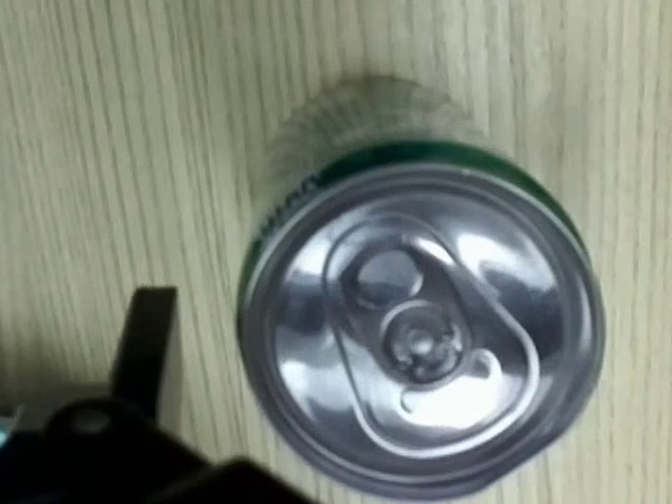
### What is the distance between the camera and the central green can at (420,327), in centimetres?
15.3

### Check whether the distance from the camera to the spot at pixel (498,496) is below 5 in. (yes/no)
no

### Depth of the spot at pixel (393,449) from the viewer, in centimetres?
15.7

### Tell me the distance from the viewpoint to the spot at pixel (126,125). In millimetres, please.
249

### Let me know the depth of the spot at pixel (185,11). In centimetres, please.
24.2

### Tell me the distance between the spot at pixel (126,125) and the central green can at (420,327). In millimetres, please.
126

